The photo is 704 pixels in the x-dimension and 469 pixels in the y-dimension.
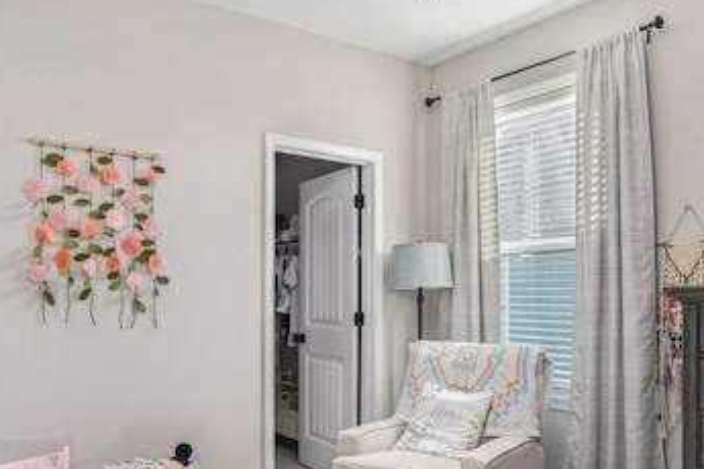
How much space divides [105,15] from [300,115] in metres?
1.14

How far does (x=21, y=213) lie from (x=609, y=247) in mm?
2688

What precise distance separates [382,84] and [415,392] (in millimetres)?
1906

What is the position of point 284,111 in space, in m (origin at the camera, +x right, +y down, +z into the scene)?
(-0.38, -0.67, 3.63)

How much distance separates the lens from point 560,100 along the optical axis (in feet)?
11.7

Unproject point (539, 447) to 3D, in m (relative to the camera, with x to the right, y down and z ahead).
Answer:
(0.89, 1.02, 3.07)

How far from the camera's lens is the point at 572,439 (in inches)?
128

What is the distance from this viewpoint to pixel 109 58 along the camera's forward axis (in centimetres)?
304

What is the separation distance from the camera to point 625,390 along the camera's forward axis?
9.91 ft

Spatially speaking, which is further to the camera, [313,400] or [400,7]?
[313,400]

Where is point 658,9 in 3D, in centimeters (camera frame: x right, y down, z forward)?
(141, -103, 319)

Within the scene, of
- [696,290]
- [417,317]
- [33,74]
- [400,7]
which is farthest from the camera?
[417,317]

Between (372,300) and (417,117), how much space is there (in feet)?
4.05

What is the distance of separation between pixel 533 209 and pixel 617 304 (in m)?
0.76

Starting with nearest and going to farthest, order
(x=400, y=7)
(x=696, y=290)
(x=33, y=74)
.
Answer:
1. (x=696, y=290)
2. (x=33, y=74)
3. (x=400, y=7)

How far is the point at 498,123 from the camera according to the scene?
12.7ft

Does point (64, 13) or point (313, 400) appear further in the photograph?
point (313, 400)

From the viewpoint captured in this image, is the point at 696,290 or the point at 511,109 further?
the point at 511,109

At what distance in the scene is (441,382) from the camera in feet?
11.2

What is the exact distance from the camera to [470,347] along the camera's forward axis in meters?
3.44

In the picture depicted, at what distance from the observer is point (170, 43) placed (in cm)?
324

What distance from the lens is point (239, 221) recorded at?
3396 millimetres

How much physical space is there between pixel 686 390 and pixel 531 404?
84 cm
